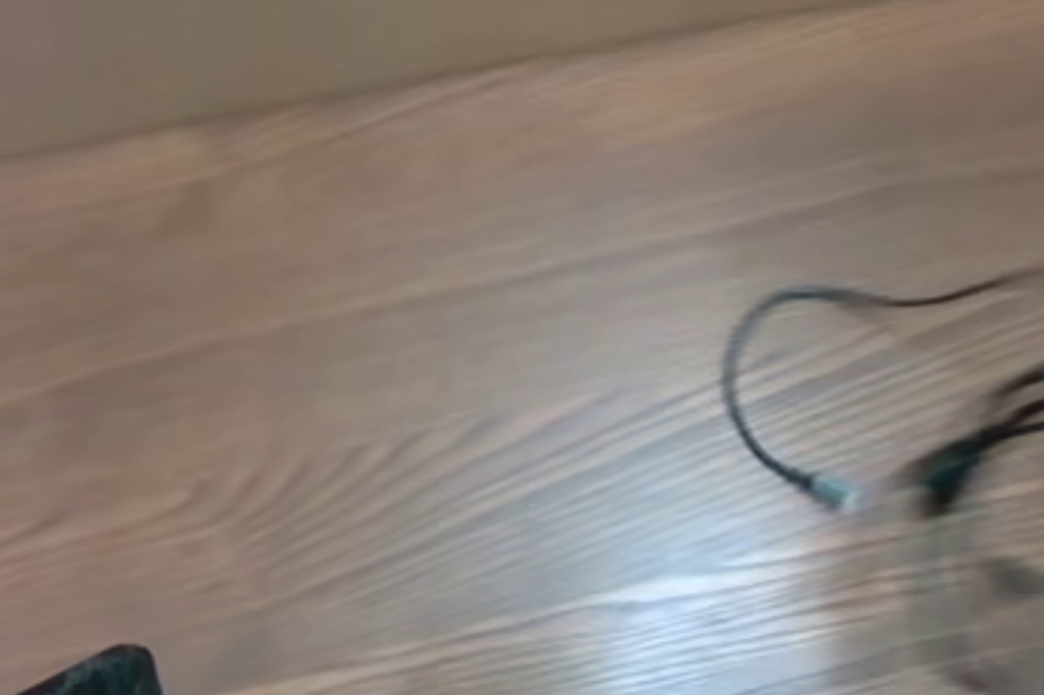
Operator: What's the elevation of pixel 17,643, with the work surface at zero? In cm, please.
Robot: 0.0 centimetres
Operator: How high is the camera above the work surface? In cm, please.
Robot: 54.3 centimetres
